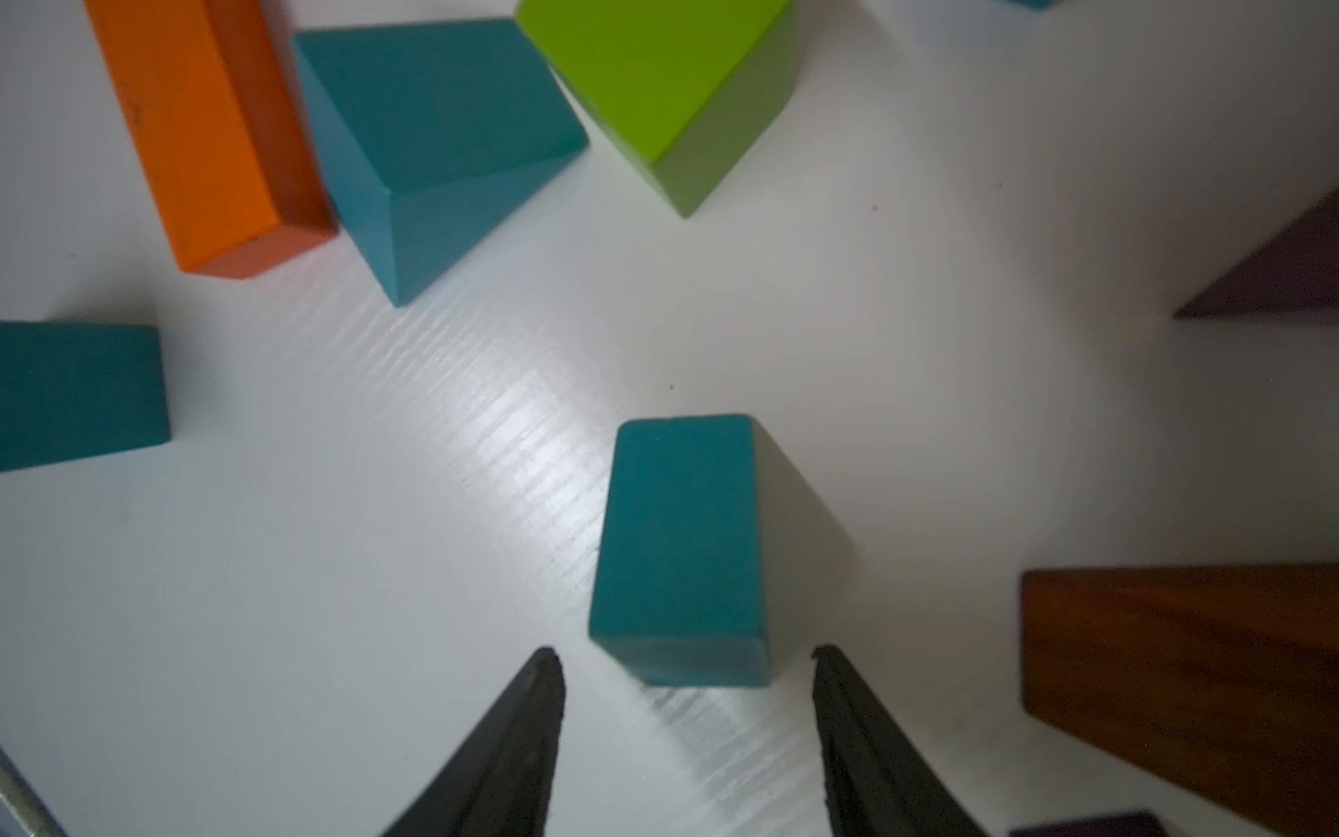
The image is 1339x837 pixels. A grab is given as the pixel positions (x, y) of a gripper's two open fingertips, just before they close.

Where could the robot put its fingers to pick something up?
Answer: [[570, 573], [819, 561]]

